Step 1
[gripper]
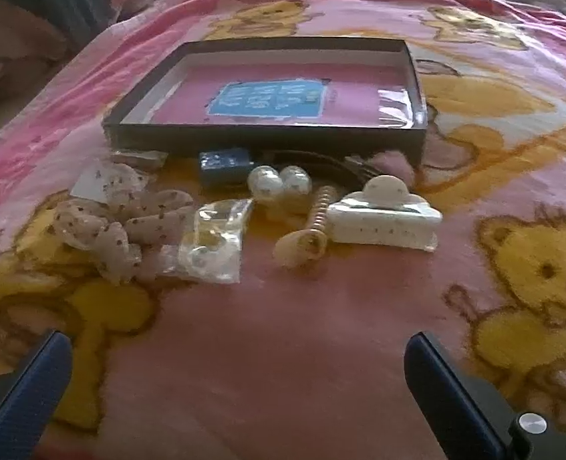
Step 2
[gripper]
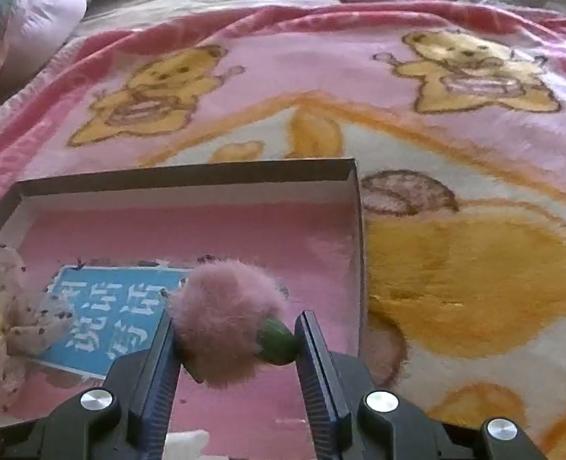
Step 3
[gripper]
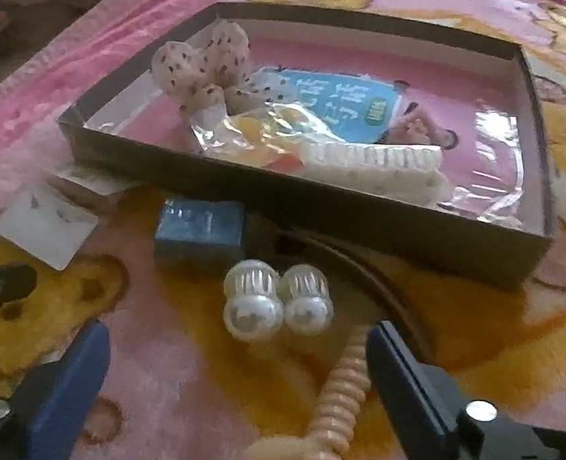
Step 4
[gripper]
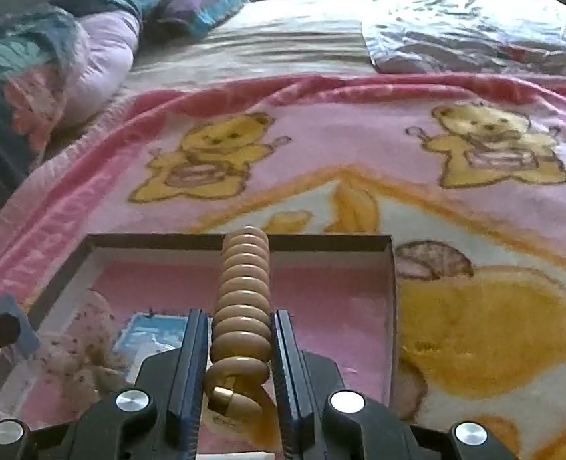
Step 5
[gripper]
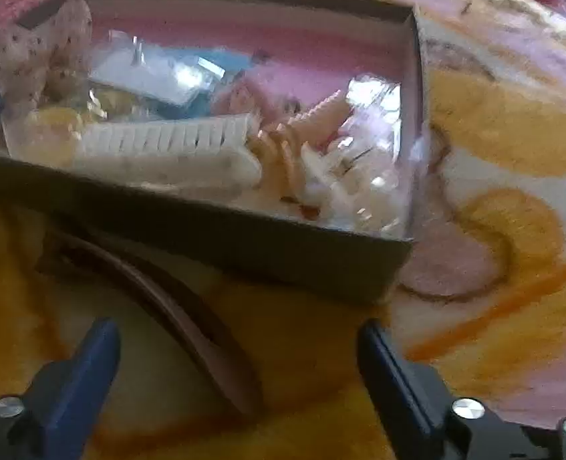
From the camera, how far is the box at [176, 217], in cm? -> The depth is 13.7 cm.
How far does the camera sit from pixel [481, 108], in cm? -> Its depth is about 24.5 cm.
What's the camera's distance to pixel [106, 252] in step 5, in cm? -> Its depth is about 12.9 cm.
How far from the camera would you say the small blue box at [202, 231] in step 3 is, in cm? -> Somewhere near 18.9 cm.
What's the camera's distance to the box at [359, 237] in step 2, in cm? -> About 22.5 cm from the camera.
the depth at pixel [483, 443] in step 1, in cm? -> That's 7.2 cm.
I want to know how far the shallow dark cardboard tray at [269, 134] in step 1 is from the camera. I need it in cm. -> 33.5 cm or so.
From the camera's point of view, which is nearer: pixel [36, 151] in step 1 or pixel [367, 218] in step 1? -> Pixel [367, 218] in step 1 is closer to the camera.
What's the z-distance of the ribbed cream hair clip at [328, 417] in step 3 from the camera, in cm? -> Roughly 13.8 cm from the viewpoint.
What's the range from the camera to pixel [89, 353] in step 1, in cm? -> Close to 24.5 cm.
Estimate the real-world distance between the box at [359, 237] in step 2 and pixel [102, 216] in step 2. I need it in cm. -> Approximately 21.3 cm.
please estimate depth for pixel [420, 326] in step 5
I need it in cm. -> Maybe 14.8 cm.
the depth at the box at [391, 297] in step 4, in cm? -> It's 29.3 cm away.
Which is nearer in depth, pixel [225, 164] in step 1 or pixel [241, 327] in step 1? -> Pixel [241, 327] in step 1 is closest.
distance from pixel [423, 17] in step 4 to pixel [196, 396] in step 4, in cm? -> 110.8 cm
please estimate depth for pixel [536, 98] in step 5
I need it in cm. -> I'd estimate 26.2 cm.
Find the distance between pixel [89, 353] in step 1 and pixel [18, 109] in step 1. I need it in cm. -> Roughly 53.6 cm.
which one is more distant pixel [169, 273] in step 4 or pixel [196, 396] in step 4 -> Pixel [169, 273] in step 4 is farther.
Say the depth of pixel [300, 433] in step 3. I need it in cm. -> Around 14.7 cm.
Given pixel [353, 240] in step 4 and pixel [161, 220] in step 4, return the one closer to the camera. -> Going with pixel [353, 240] in step 4.
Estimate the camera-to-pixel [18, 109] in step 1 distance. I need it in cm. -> Maybe 56.8 cm.
